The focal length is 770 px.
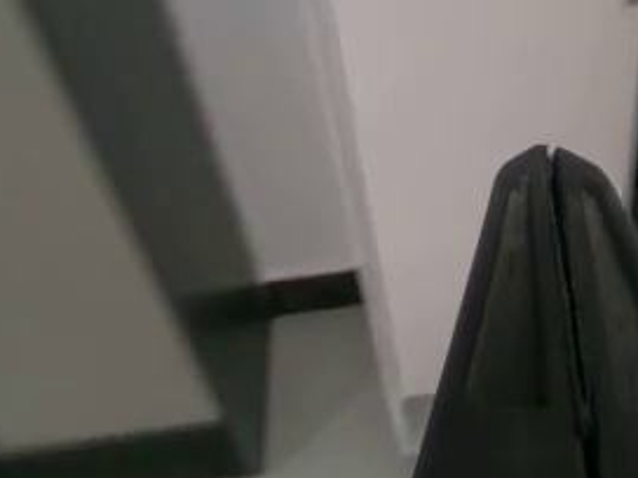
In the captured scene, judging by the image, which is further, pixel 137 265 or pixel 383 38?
pixel 137 265

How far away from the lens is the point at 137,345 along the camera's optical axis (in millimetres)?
804

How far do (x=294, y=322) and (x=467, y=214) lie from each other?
0.52 meters

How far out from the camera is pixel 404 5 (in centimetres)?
54.4

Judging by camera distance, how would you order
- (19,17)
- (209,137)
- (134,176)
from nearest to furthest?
1. (19,17)
2. (134,176)
3. (209,137)

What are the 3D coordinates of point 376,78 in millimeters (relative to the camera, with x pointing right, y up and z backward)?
(43, 121, -587)

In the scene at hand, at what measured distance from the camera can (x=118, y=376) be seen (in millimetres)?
843

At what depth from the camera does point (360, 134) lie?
2.053ft

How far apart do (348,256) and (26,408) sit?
429mm

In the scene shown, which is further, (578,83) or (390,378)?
(390,378)

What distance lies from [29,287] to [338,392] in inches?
18.04

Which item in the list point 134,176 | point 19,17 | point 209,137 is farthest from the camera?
point 209,137

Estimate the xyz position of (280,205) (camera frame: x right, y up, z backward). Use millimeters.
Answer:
(-47, 44, -1044)

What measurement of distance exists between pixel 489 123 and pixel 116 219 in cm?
31.4

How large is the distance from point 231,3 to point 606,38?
43.4 cm

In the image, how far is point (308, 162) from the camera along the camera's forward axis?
99.3cm

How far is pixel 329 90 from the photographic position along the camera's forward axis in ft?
1.94

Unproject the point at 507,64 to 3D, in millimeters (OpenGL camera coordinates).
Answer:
(143, 134, -577)

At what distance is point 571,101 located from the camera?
1.977 feet

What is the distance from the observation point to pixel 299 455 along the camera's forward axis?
1.02 metres

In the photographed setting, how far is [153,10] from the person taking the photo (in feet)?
2.56

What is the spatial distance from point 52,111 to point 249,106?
35.2 centimetres

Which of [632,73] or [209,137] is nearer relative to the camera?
[632,73]
